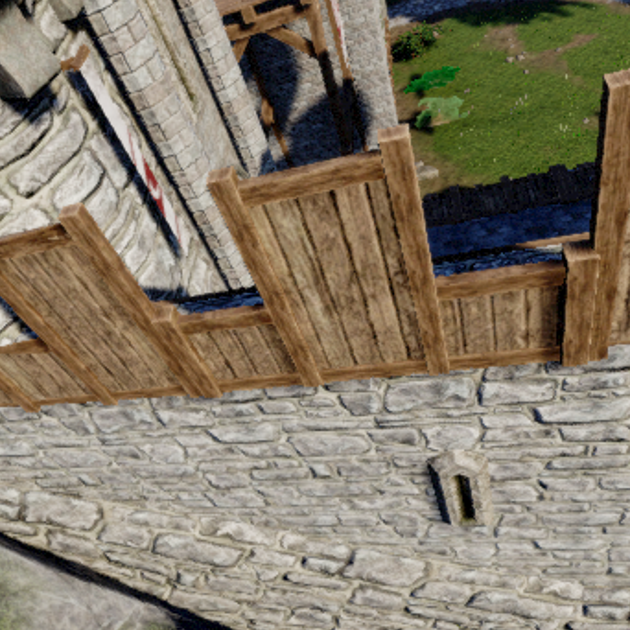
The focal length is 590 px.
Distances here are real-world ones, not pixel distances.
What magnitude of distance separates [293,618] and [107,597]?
9.88 ft

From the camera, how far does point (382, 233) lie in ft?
12.5

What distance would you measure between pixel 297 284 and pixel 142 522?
5.09 metres

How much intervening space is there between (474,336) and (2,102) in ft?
15.3

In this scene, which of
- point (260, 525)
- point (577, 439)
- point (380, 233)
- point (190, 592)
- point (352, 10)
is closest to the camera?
point (380, 233)

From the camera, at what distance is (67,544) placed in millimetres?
8004

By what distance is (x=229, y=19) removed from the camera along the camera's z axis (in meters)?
17.4

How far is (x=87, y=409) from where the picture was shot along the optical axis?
225 inches

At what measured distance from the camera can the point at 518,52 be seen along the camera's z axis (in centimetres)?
2729

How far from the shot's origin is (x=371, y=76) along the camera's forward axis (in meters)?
18.9

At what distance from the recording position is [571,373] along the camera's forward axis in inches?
191

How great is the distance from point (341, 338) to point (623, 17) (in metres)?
28.2

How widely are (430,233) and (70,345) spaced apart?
9379mm

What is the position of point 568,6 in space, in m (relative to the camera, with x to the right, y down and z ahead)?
(10.99, -13.77, 28.55)

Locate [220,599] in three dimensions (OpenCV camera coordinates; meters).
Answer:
(-1.49, 4.36, 8.86)

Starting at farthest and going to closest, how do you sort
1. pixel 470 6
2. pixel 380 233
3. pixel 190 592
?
pixel 470 6 > pixel 190 592 > pixel 380 233

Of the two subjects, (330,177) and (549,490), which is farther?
(549,490)

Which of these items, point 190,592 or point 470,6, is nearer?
point 190,592

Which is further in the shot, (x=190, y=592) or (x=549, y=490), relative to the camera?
(x=190, y=592)

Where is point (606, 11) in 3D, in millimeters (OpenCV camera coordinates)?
(12077, -12857, 27407)

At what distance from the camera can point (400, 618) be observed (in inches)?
359

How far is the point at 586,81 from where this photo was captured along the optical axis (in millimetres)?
24668

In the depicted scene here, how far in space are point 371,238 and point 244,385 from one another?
1993mm
